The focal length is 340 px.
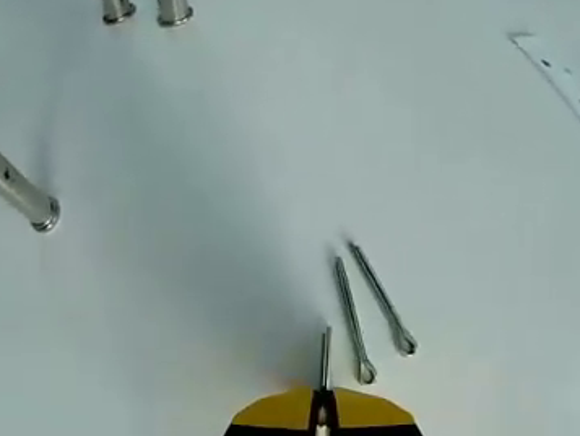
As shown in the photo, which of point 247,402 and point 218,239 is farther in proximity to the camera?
point 218,239

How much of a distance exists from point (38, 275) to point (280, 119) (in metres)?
0.142

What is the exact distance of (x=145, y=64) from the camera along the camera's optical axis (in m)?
0.183

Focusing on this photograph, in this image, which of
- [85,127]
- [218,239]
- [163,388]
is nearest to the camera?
[163,388]

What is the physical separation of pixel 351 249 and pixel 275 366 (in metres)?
0.058

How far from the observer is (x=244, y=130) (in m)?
0.165

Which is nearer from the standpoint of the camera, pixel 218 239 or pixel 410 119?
pixel 218 239

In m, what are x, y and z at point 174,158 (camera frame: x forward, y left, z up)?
(0.157, 0.055, 0.029)

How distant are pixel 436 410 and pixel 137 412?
0.402 feet

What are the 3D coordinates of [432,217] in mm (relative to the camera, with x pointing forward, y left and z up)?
(153, -67, 1)

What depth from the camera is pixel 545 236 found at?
15.4 centimetres

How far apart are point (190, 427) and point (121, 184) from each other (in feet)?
0.365

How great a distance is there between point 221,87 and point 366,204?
100 mm

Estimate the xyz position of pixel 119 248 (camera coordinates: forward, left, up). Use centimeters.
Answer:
(13.8, 7.5, -1.2)

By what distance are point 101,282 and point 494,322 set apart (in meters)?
0.177

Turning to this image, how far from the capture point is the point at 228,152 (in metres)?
0.159

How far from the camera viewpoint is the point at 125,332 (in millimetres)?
124

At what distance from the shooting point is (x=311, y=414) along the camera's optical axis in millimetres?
87

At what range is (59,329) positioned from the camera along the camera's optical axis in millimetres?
121

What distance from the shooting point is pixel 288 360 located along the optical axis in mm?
124

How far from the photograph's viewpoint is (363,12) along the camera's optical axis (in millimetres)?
217

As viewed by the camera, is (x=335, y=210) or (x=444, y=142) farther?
(x=444, y=142)

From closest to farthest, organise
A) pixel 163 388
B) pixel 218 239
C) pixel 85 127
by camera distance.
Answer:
pixel 163 388 → pixel 218 239 → pixel 85 127
